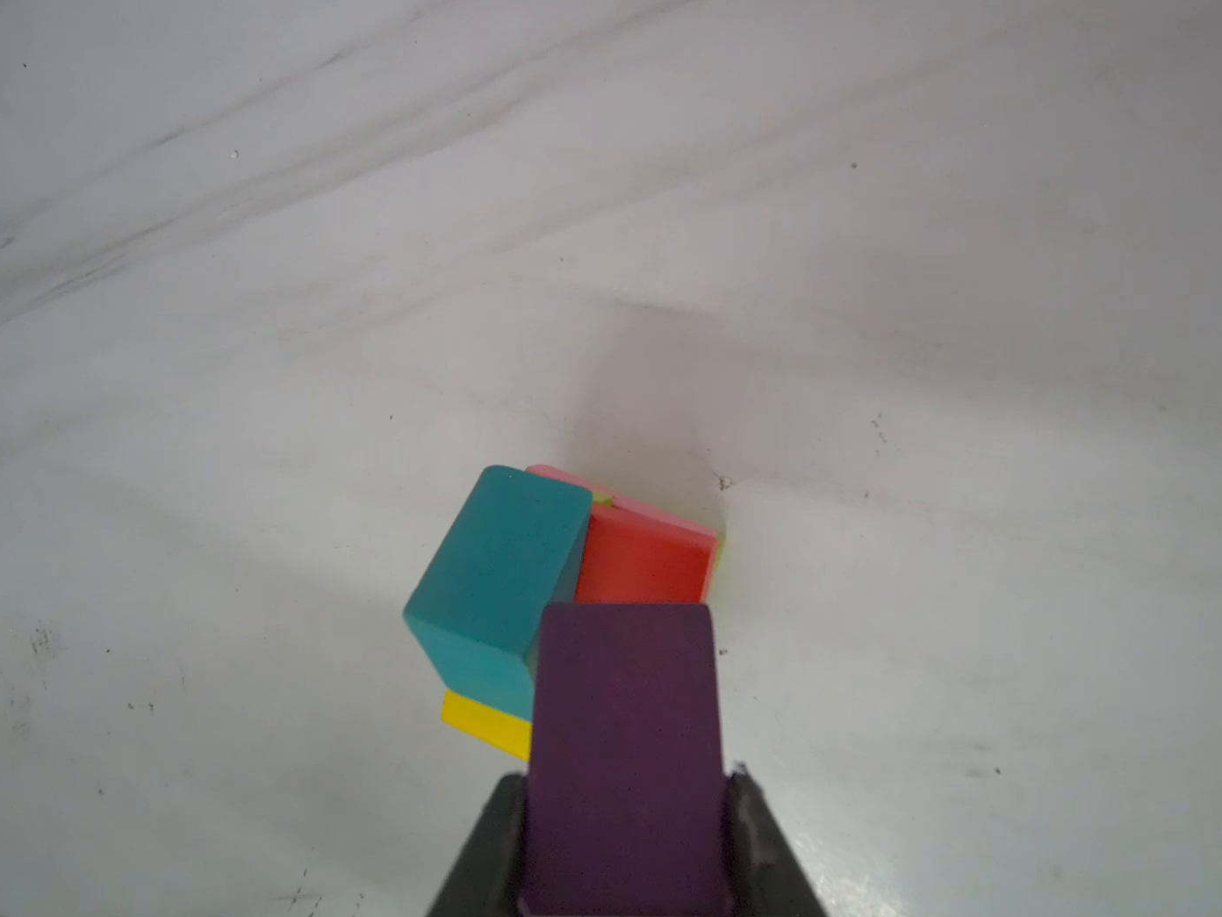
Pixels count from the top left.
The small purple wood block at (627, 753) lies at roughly 89mm from the camera.
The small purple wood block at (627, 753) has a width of 29mm.
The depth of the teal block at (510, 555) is 133mm.
